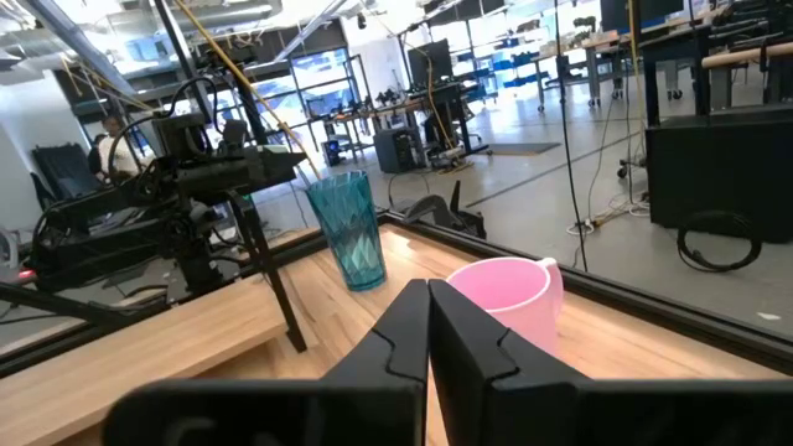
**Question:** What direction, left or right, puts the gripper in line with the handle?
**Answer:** Right.

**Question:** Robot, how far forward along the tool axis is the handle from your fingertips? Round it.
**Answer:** Approximately 9 inches.

